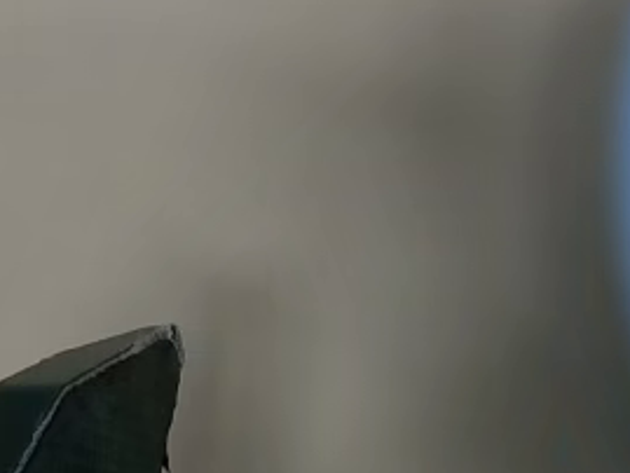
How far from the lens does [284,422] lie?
119mm

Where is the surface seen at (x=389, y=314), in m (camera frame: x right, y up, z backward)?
(0.010, -0.011, -0.124)

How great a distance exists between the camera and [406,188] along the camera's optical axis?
134mm

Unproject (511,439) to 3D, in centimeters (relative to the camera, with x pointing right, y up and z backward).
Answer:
(2.4, -2.5, -11.2)

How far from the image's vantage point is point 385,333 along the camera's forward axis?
122mm

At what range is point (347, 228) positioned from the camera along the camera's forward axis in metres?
0.132

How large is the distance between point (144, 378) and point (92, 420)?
0.013m

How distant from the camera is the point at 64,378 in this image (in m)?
0.081

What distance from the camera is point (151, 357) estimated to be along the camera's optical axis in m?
0.097

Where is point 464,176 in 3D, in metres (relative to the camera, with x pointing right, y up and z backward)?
(0.022, 0.009, -0.132)

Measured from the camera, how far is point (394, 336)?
0.122 metres

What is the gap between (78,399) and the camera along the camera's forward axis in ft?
0.262

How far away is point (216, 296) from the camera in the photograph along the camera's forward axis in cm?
13.0
